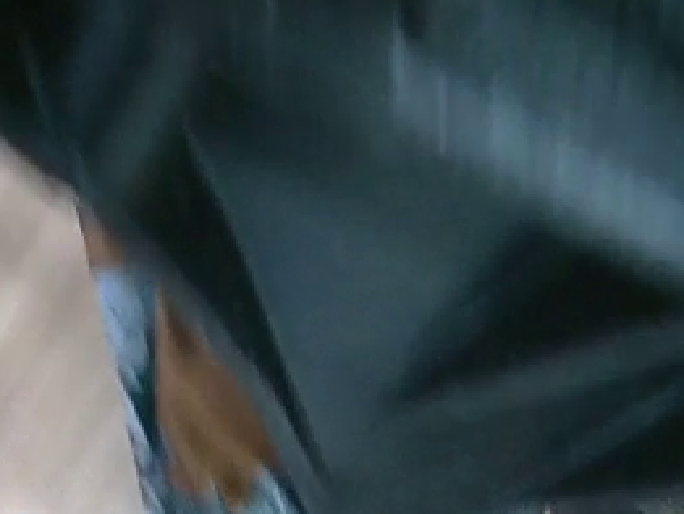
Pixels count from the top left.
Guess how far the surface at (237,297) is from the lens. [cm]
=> 8.5 cm
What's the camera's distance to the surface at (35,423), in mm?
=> 161 mm
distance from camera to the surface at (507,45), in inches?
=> 2.0 in
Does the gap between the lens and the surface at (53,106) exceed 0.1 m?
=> No
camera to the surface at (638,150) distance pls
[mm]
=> 55 mm
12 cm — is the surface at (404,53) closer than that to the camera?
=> Yes
